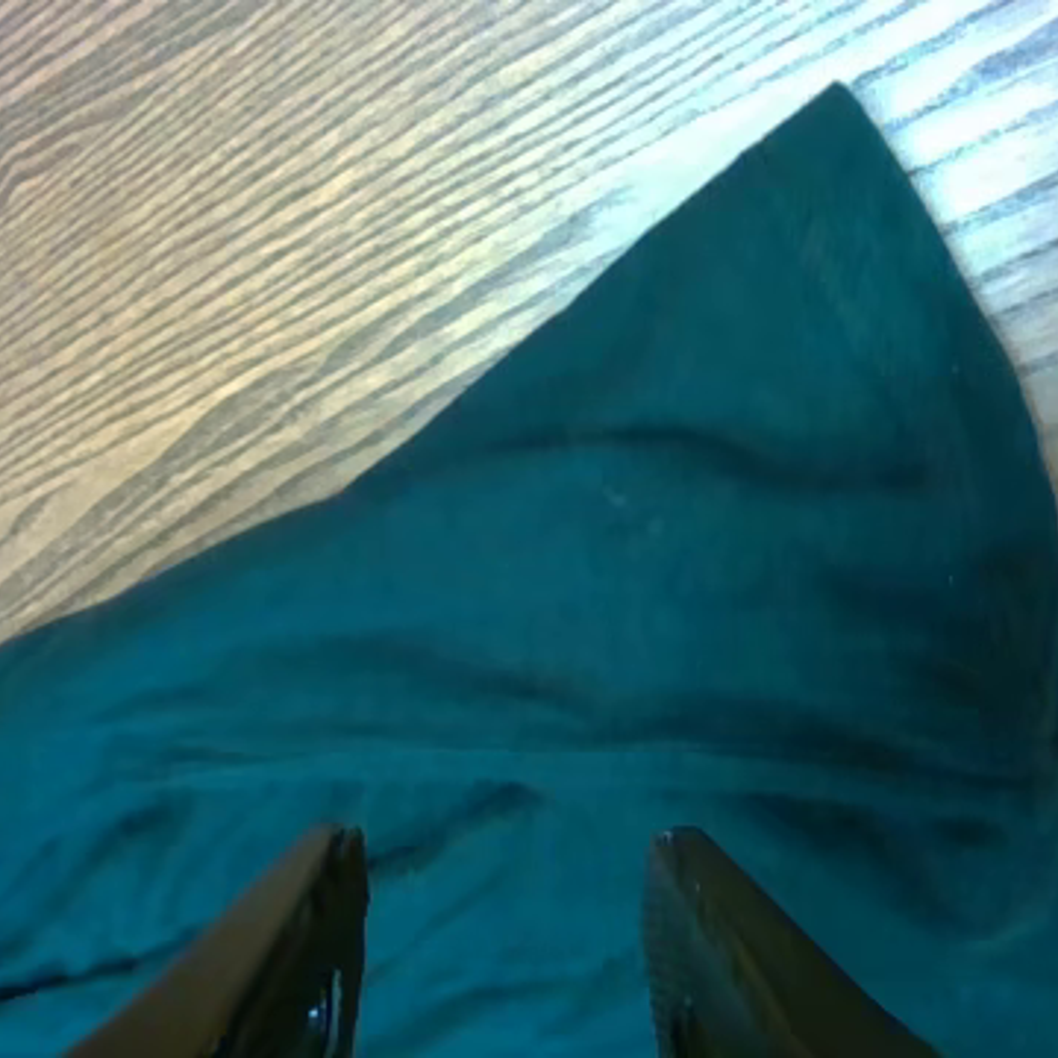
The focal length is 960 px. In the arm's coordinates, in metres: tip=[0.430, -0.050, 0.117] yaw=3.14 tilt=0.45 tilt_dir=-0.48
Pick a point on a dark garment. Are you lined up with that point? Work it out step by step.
Dark garment: at (680, 601)
Where the gripper would land: (727, 575)
Gap right in the image ≈ -0.010 m
Gap up in the image ≈ -0.007 m
Image right, in the arm's axes = (cos(yaw), sin(yaw)) = (cos(3.14), sin(3.14)) = (-1.000, 0.002)
Image up, in the arm's axes = (-sin(yaw), cos(yaw)) = (-0.002, -1.000)
Move = gap right × image right + gap up × image up = -0.010 × (-1.000, 0.002) + (-0.007) × (-0.002, -1.000) = (0.010, 0.007) m
Goal = tip + move = (0.430, -0.050) + (0.010, 0.007) = (0.440, -0.043) m
Distance to move = √(0.010² + 0.007²) = 0.012 m
Lined up (within 0.02 m)? 0.012 < 0.02, so yes
